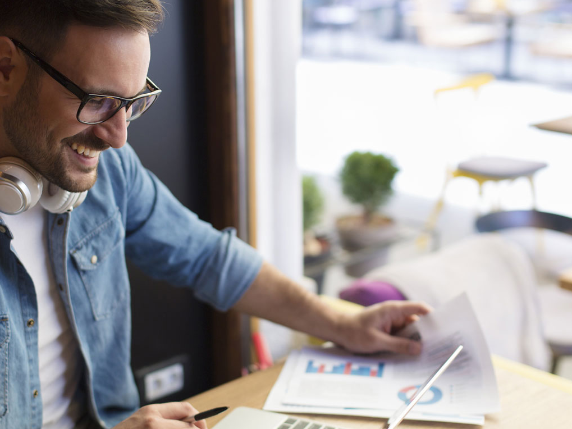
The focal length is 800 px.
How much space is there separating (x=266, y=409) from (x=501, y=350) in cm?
107

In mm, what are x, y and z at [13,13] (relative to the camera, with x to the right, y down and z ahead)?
(-372, -274, 1076)

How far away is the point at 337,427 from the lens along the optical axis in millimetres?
1139

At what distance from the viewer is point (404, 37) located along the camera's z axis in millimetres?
2117

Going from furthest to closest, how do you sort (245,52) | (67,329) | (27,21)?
(245,52), (67,329), (27,21)

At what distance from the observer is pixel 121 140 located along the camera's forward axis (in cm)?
113

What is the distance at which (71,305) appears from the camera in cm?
128

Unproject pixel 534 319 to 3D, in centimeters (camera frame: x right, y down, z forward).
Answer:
(65, 28, 214)

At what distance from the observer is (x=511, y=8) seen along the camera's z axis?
1871mm

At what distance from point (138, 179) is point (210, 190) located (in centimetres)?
58

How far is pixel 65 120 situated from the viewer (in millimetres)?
1087

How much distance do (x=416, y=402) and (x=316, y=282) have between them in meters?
1.30

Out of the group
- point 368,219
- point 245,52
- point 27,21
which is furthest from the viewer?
point 368,219

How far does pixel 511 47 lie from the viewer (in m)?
1.90

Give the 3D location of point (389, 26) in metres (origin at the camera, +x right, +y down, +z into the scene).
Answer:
(0.27, -0.50, 2.13)

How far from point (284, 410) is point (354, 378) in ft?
0.49

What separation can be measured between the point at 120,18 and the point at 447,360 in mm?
656

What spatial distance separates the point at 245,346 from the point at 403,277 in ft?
1.50

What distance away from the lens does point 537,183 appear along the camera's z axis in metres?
2.02

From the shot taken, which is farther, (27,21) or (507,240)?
(507,240)

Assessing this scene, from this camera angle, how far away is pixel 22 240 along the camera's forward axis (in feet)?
4.04

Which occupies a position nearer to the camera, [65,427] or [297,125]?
[65,427]

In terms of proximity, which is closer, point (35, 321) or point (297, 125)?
point (35, 321)
